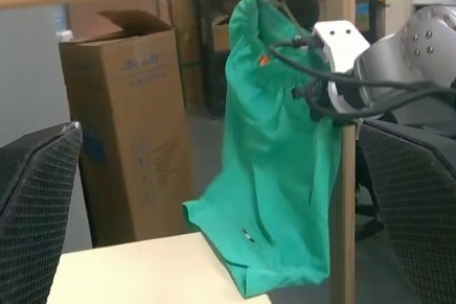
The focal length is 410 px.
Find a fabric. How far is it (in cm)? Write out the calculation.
Location: (263, 213)
Edges: (251, 295), (278, 9)
Apparent size = sqrt((278 - 251)**2 + (295 - 9)**2) = 287 px
Real size ~ 29.3 cm
Depth = focal length * real size / apparent size = 410 * 29.3 / 287 = 41.9 cm
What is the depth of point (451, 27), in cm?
28.3
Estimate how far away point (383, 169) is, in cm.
9.1
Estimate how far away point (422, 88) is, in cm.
28.8
